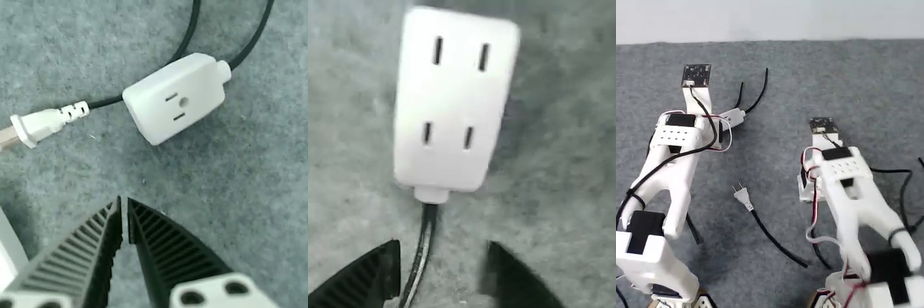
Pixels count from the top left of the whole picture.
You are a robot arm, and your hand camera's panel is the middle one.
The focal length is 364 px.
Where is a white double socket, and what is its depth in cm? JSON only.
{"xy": [453, 102], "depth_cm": 9.9}
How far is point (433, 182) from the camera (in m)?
0.113
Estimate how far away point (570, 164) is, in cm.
12.8
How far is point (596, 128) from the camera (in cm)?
12.2
